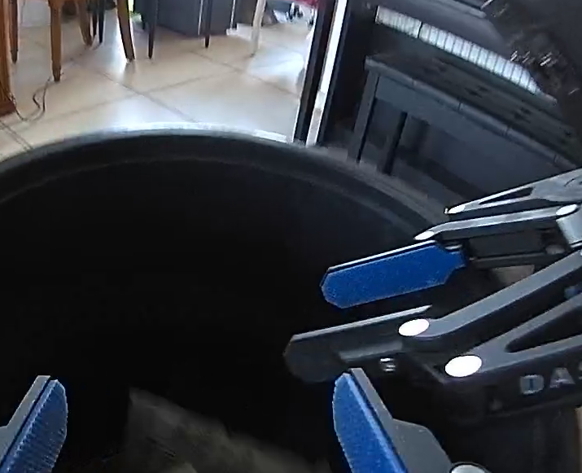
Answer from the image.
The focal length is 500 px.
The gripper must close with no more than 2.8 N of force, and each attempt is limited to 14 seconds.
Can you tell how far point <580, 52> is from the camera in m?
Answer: 0.12
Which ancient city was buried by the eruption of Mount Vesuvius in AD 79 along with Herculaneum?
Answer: Pompeii
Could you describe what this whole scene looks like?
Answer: Dark mechanical gripper parts with blue pads are held over a large, round black container, which has something blurry and greyish-brown at the bottom. Behind it is a room with a pale tiled floor, some furniture legs, and a black piano with a bench.
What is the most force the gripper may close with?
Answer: The gripper may close with at most 2.8 N of force.
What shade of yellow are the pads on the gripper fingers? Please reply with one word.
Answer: Blue
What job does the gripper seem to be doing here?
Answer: Reaching into a large container
